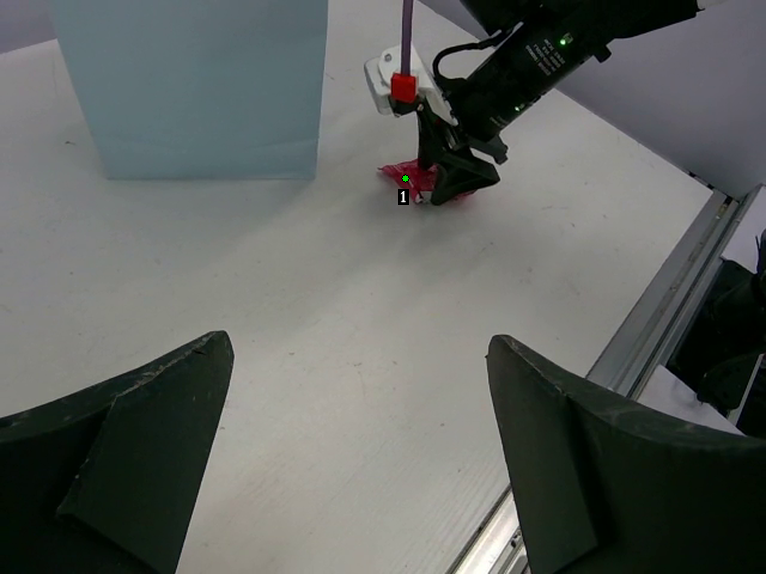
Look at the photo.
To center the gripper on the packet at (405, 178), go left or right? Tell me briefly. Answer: right
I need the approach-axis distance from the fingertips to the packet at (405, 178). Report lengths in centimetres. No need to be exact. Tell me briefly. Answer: Roughly 34 centimetres.
